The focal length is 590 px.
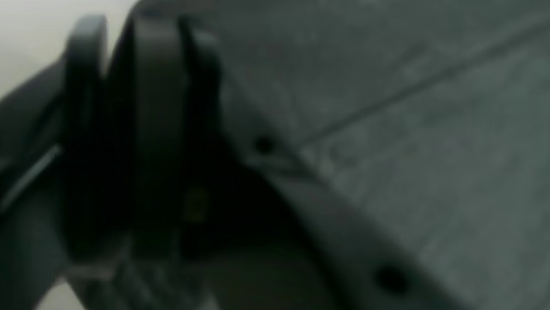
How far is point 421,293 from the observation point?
7.0 cm

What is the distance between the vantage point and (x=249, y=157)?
0.282 feet

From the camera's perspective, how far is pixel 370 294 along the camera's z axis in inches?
2.62

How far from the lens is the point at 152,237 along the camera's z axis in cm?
10.0

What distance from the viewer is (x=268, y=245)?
82 mm

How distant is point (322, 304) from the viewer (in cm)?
6.9
